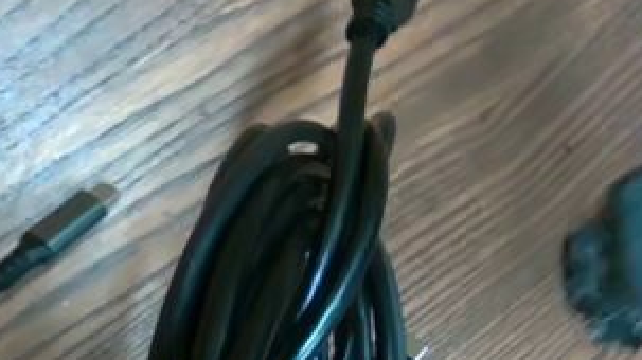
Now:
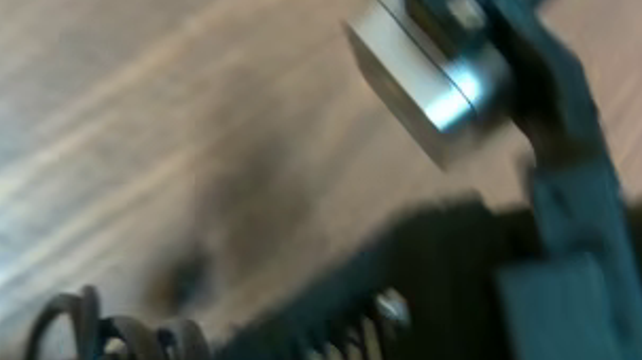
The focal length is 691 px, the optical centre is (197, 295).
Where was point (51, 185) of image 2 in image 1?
[261, 56]
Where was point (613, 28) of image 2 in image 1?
out of view
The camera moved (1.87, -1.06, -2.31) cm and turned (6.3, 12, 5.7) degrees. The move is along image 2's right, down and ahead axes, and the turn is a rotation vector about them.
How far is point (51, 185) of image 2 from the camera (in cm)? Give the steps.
Match in image 1: (261, 56)
Lens distortion: small
Without the rotation = (261, 56) rotated by (-6.3, -12, -5.7) degrees = (96, 139)
Shift in y = 139 - 185 = -46 px
Pixels from centre = 139 - 295 = -156 px
Depth = (focal length × move down - pixels from centre × move ahead) / shift = (691 × (-1.06) - (-156) × (-2.31)) / (-46) = (-732.46 - 360.36) / (-46) = -1092.82 / (-46) = 23.8 cm
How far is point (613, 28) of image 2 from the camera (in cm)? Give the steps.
Match in image 1: out of view, so can't triangulate
Depth ≈ 39.0 cm
